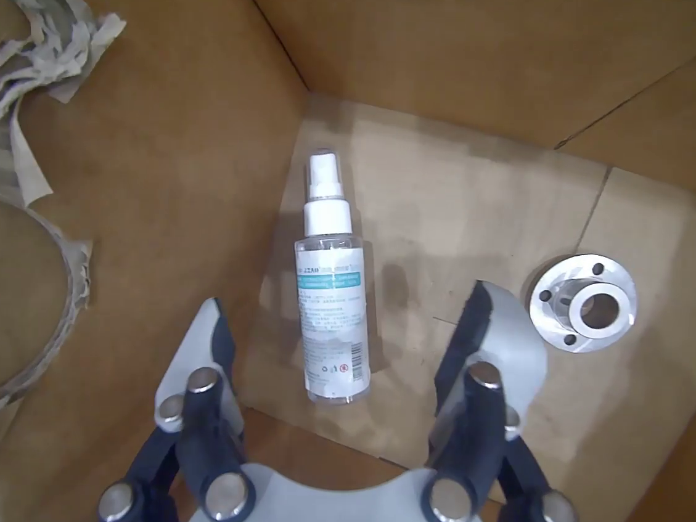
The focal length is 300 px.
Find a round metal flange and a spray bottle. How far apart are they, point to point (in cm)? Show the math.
Round metal flange: pixel (582, 304), depth ≈ 14.8 cm
Spray bottle: pixel (330, 256), depth ≈ 15.2 cm
Difference in the image plane ≈ 13.4 cm
Depth difference = 15.2 - 14.8 = 0.4 cm
Straight-line distance = √(difference in the image plane² + depth difference²) = √(13.4² + 0.4²) = 13.4 cm
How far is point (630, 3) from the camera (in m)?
0.064
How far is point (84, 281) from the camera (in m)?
0.085
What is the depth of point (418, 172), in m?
0.167
